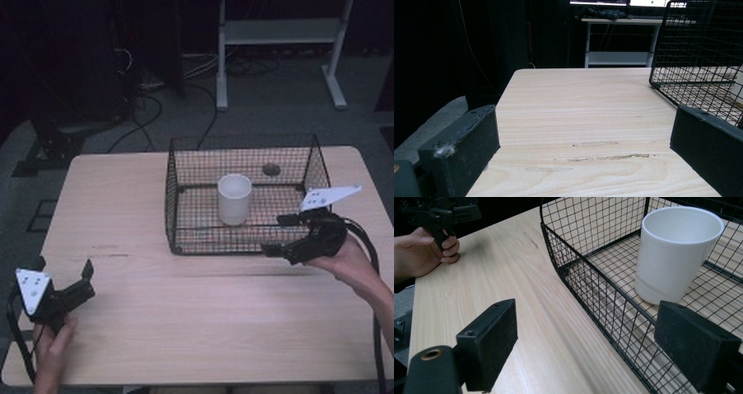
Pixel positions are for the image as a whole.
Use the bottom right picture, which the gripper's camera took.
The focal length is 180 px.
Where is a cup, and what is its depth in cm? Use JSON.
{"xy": [673, 254], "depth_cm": 17.4}
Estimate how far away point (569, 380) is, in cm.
20.9
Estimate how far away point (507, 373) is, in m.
0.225
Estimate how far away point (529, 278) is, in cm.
33.4
